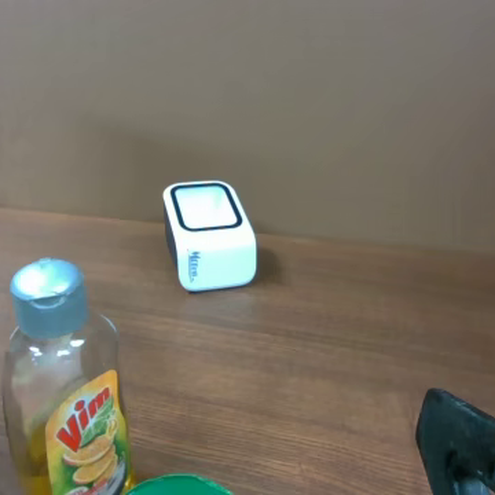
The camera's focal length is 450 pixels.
Forward gap along the gripper's axis between gripper tips and the bottle at pixel (62, 398) (centimeters)? No need to be exact. Leave out the unit. 8
what sideways move puts the gripper in line with the bottle at pixel (62, 398) (centimeters)? No need to be exact. Leave out the unit. Use signs: + is right. -6
